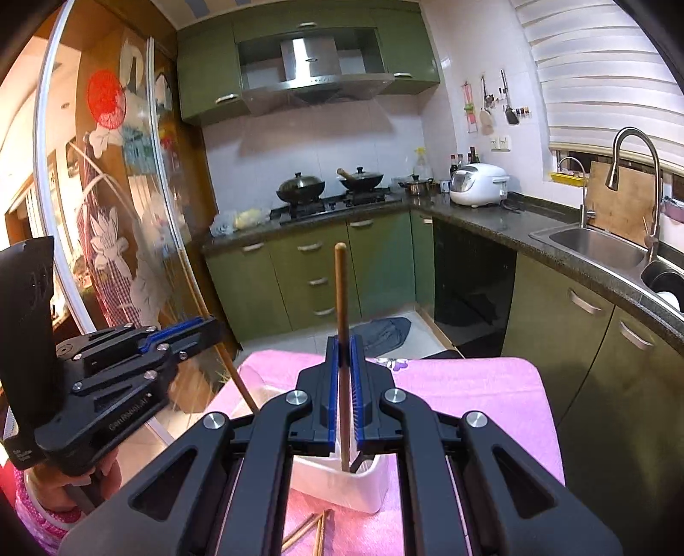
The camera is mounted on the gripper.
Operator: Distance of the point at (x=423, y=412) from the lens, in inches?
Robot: 2.8in
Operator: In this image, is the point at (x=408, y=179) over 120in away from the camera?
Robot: no
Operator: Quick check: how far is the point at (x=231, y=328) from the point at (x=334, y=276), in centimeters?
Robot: 77.8cm
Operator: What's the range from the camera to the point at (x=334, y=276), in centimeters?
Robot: 163.2cm
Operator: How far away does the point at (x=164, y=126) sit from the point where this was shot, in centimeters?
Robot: 108.0cm
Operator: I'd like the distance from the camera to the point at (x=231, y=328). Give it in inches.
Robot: 65.2in
